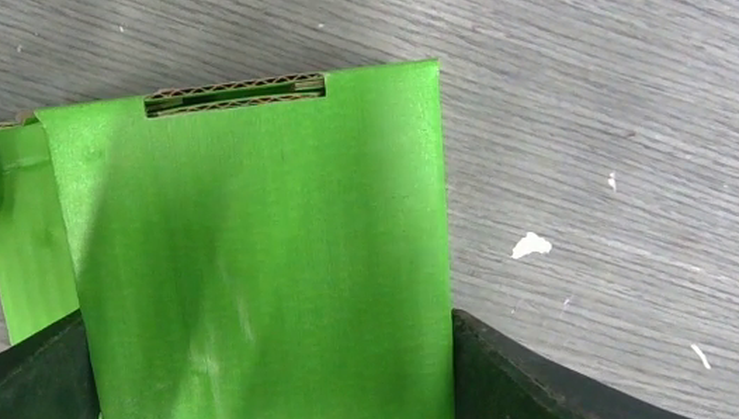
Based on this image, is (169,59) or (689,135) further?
(689,135)

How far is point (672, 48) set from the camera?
0.170 meters

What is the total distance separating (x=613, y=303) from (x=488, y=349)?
77mm

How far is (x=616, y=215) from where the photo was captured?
173mm

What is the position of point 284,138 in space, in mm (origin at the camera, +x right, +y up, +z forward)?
(-16, 13, 110)

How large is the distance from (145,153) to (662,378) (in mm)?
159

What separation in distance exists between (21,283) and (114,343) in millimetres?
42

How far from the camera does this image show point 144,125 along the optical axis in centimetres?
10.5

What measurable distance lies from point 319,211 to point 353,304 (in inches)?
0.75

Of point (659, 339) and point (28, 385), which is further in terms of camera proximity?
point (659, 339)

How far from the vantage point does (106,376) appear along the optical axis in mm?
110

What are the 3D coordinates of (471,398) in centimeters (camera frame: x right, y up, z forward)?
(1.9, -3.6, 11.7)

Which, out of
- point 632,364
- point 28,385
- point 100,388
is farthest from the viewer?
point 632,364

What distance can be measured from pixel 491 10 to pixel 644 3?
40mm

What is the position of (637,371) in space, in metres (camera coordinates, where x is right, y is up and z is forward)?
(0.076, -0.047, 0.183)

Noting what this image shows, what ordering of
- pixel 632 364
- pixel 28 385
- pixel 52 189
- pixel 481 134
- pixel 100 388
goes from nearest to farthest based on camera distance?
pixel 28 385 → pixel 100 388 → pixel 52 189 → pixel 481 134 → pixel 632 364

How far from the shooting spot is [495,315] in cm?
16.9

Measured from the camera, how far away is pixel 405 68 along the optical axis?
11.3 cm

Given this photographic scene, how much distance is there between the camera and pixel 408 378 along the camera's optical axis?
11.9 centimetres

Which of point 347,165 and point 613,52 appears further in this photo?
point 613,52

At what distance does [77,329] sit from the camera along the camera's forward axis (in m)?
0.113

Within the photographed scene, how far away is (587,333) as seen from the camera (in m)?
0.177
